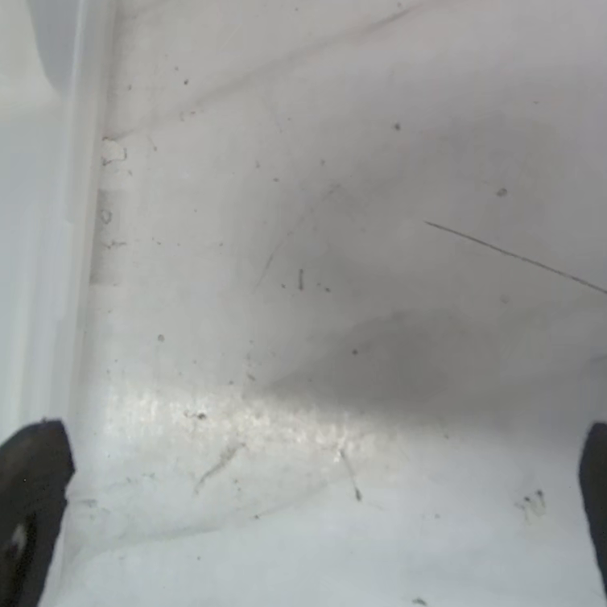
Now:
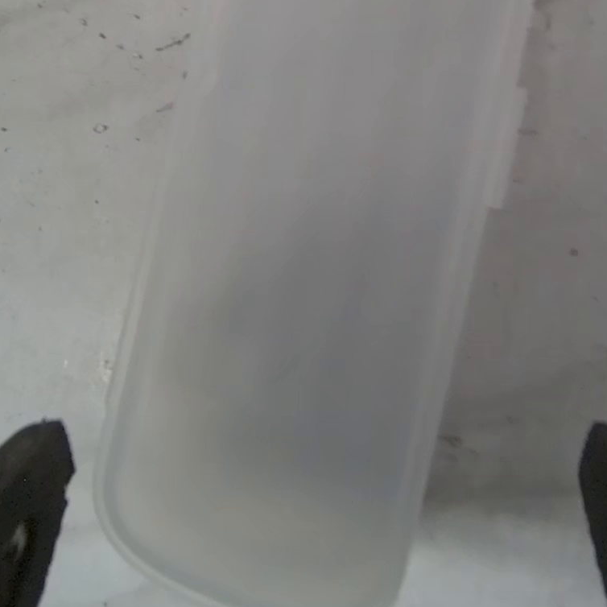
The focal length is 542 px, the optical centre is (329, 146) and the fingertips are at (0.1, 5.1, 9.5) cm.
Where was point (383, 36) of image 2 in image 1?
out of view
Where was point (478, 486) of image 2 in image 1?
[112, 537]
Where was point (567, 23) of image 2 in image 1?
[138, 152]
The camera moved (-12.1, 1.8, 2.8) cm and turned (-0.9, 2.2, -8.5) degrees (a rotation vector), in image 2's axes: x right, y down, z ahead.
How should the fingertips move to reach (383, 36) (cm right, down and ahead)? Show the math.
In image 1: out of view, so can't triangulate
Estimated depth ≈ 13.6 cm
Right of the camera ≈ 1.4 cm
Down from the camera ≈ -2.6 cm
Offset = (right, down, depth) − fingertips = (1.4, -2.6, 13.6) − (0.1, 5.1, 9.5) = (1.3, -7.7, 4.1) cm
Between the fingers? no
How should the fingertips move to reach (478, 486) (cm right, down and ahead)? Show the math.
In image 1: (112, 537)
Lens distortion: small
Without the rotation = (112, 537) rotated by (0.9, -2.2, 8.5) degrees = (34, 493)
Parallax in x = 34 − 478 = -444 px
Pixels from centre = 34 − 329 = -295 px
Depth = (focal length × move right − pixels from centre × move ahead) / parallax = (542 × (-12.1) − (-295) × 2.8) / (-444) = (-6558.2 − (-826)) / (-444) = -5732.2 / (-444) = 12.9 cm
Right of the camera ≈ 3.6 cm
Down from the camera ≈ 7.5 cm
Offset = (right, down, depth) − fingertips = (3.6, 7.5, 12.9) − (0.1, 5.1, 9.5) = (3.5, 2.4, 3.4) cm
Between the fingers? no
